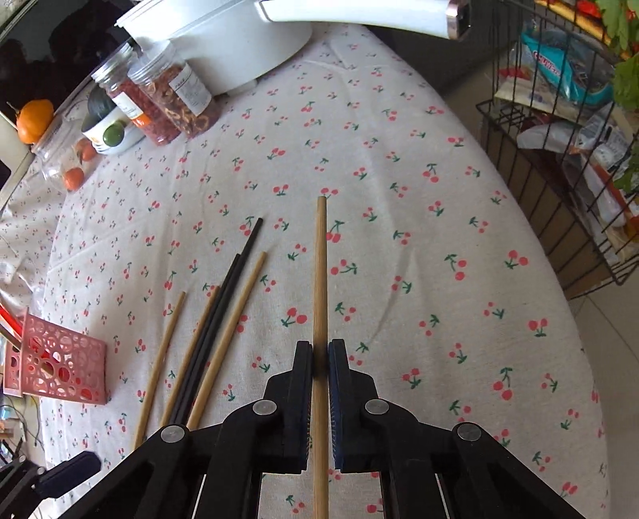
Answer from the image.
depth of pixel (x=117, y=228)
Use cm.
Roughly 29.5 cm.
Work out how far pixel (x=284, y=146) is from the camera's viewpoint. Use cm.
Roughly 25.7 cm.
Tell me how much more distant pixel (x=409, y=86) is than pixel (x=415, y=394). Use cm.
Roughly 9.5 cm.
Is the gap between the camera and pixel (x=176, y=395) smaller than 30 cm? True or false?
True.
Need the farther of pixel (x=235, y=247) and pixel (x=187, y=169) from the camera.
Pixel (x=187, y=169).
